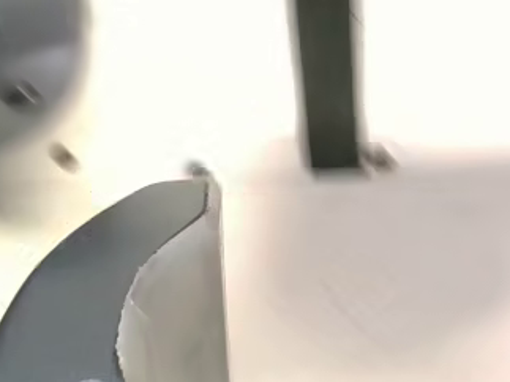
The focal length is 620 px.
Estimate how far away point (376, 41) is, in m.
0.19
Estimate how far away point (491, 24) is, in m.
0.18
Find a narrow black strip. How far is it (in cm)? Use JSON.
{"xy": [321, 21], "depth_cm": 18.7}
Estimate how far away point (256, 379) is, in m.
0.28
